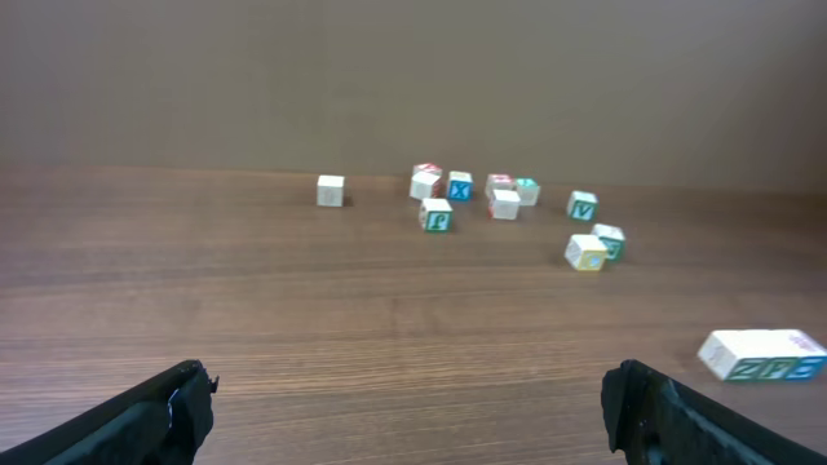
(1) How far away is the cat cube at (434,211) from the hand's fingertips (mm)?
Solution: 400 mm.
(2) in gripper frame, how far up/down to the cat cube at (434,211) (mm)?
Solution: Down by 120 mm.
